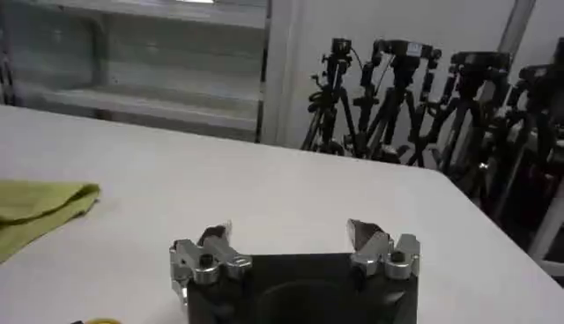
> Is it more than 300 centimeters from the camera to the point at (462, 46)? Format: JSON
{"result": false}
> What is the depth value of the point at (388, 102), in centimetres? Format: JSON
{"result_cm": 118.1}
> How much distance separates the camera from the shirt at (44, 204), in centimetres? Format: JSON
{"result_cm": 34.5}
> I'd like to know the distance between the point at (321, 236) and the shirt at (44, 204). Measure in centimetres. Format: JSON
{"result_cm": 33.5}
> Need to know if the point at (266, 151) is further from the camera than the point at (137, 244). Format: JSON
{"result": true}
